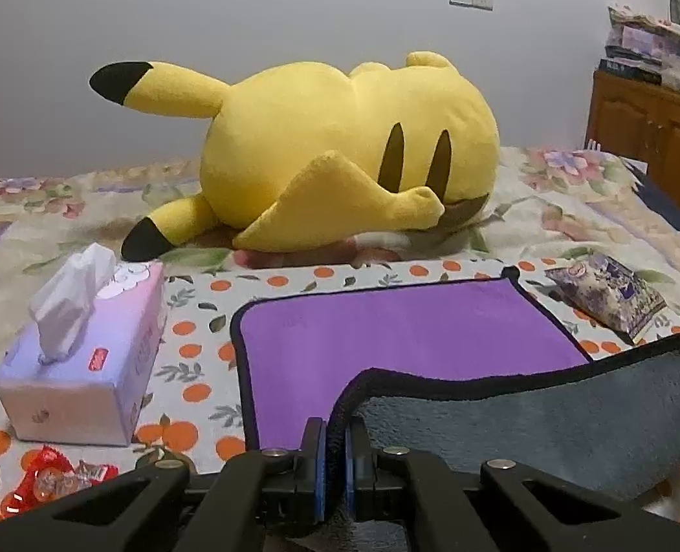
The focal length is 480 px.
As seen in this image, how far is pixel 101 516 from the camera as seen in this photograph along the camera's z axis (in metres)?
0.07

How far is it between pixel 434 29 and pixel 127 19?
3.394ft

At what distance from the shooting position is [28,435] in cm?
26.5

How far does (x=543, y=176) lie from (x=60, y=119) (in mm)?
1483

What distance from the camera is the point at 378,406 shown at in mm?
164

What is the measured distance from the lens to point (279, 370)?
353 millimetres

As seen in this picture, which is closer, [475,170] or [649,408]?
[649,408]

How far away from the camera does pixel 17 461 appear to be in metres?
0.25

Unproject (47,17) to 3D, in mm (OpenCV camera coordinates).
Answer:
(-956, -883, 1206)

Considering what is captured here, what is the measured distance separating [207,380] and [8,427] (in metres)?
0.16

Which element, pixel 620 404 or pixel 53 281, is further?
pixel 53 281

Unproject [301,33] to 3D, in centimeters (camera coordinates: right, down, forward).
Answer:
(-12.6, -80.6, 144.7)

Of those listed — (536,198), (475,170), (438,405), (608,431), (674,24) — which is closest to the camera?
(438,405)

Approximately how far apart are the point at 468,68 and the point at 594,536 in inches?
70.77

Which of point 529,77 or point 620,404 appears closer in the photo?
point 620,404

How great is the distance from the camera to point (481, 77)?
162.9 cm

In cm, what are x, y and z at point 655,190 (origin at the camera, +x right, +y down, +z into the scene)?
(70.5, -20.8, 90.5)

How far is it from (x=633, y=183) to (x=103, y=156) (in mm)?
1584

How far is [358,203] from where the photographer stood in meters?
0.50

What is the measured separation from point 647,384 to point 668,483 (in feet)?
0.34

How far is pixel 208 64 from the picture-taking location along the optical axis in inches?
56.36

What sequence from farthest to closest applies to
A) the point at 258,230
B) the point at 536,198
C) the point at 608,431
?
1. the point at 536,198
2. the point at 258,230
3. the point at 608,431

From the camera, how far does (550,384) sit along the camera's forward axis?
215mm
